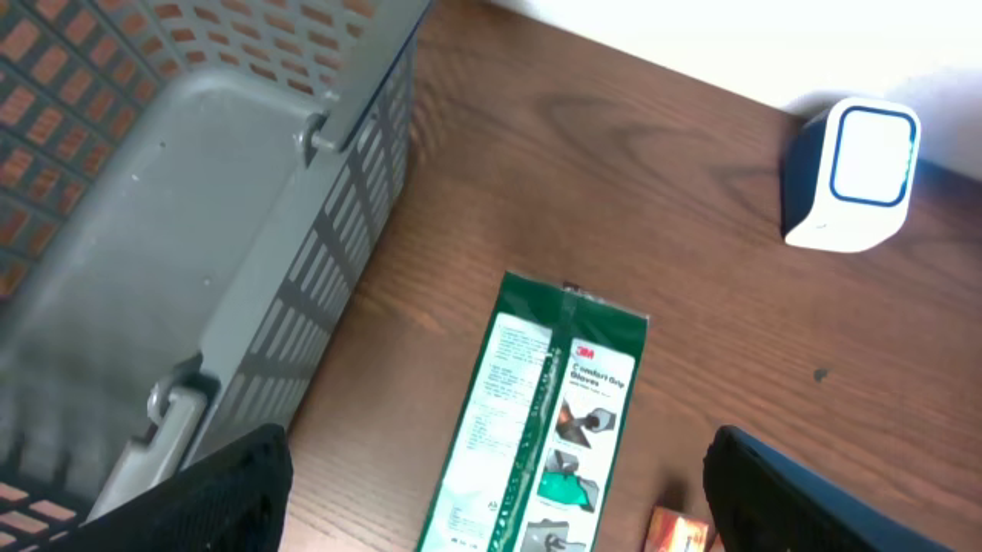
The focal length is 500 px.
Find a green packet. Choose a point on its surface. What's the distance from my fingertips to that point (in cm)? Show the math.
Where the fingertips would meet: pixel (489, 452), depth ≈ 9.5 cm
Green packet: pixel (523, 485), depth ≈ 40.4 cm
Ahead = object depth - fingertip depth = 40.4 - 9.5 = 30.9 cm
Right of the fingertips ≈ 2.5 cm
Down from the fingertips ≈ 13.6 cm
Straight-line distance = √(ahead² + right² + down²) = √(30.9² + 2.5² + 13.6²) = 33.9 cm
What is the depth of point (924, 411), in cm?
46.3
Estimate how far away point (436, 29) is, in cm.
52.1
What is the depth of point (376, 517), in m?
0.399
